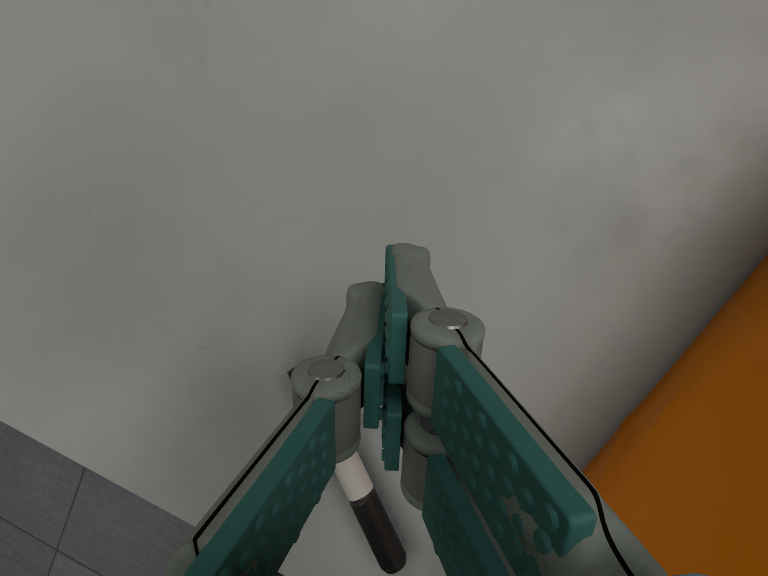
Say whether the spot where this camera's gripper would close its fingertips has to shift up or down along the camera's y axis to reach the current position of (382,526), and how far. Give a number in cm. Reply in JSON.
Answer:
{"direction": "down", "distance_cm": 12.9}

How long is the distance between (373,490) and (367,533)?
2.4cm

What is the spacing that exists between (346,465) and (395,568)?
6.7 centimetres

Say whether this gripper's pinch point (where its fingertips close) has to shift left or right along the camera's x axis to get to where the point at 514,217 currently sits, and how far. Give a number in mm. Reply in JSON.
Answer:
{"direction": "right", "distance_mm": 73}

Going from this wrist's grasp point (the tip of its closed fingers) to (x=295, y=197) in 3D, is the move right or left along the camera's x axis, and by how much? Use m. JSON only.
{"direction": "left", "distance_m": 0.054}

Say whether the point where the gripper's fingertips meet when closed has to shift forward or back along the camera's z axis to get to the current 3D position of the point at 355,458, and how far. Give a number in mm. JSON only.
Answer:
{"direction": "forward", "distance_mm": 134}

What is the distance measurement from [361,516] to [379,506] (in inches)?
0.47

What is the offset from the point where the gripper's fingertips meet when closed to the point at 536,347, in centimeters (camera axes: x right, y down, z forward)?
(8.7, 2.1, 12.3)

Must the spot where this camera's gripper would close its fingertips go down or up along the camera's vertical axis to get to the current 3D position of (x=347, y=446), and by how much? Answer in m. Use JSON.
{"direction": "down", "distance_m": 0.021}

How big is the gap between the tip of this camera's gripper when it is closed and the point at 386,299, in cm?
2.5

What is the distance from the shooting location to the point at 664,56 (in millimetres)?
230

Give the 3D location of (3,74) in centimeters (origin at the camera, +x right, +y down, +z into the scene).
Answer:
(-25.4, -14.3, 29.4)

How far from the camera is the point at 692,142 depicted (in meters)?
0.231

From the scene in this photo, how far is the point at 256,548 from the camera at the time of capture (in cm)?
6.3

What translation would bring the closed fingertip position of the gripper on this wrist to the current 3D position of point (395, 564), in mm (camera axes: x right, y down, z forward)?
(6, 150, 129)

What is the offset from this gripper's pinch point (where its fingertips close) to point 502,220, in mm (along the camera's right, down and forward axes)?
(67, -51, 120)

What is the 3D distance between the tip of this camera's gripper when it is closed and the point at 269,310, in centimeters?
16.4

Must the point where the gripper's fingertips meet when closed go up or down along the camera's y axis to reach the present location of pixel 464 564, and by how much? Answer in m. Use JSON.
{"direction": "down", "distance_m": 0.035}

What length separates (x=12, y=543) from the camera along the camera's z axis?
126.6 cm

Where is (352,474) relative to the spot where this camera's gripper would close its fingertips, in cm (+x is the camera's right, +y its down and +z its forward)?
(-1.9, 9.8, 13.0)
